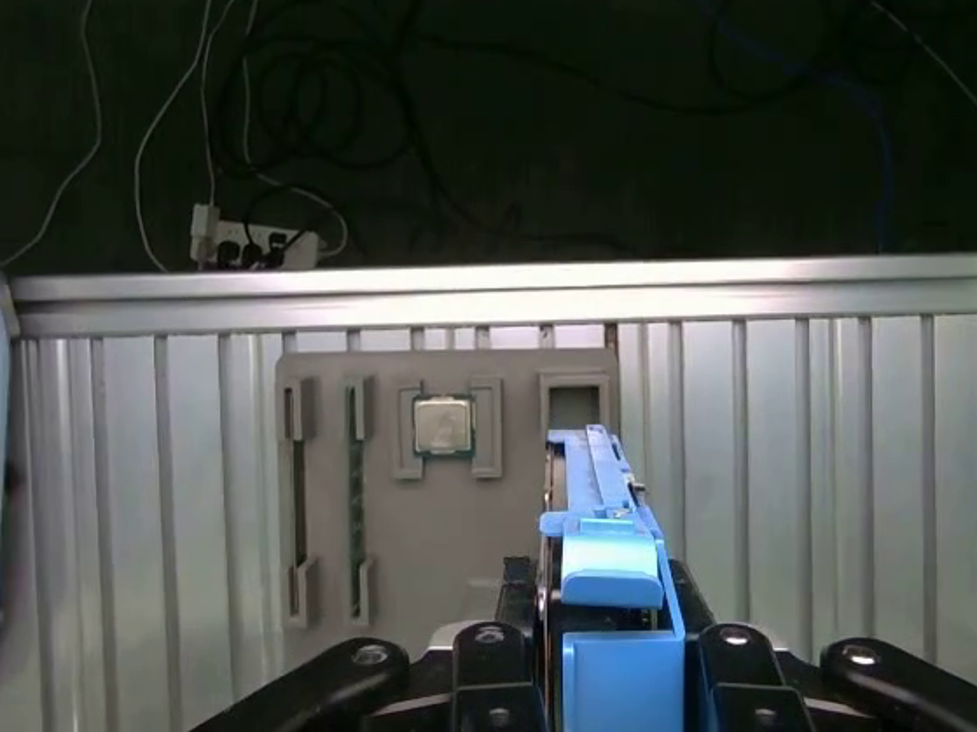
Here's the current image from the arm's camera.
<question>Under the rule 'ignore the processor chip seen at (x=441, y=425) unless it is the nearer of it and the disk to the lens', is the processor chip seen at (x=441, y=425) ignored?</question>
<answer>Yes.</answer>
<question>Starting your eye at the disk in the image and moving it to the processor chip seen at (x=441, y=425), does your gaze move left or right?</question>
<answer>Left.</answer>
<question>If someone denied that the disk is farther from the camera than the processor chip seen at (x=441, y=425), would they be wrong or right?</question>
<answer>Right.</answer>
<question>To tow the grey fixture tray seen at (x=331, y=505) further from the centre of the photo, which side of it should the rope be tied to, right or left?</question>
<answer>Left.</answer>
<question>Should the camera swing left or right to bring the grey fixture tray seen at (x=331, y=505) toward the centre of the view?</question>
<answer>Left.</answer>
<question>Which way in the image would the processor chip seen at (x=441, y=425) need to slide to cover the disk, right or left?</question>
<answer>Right.</answer>
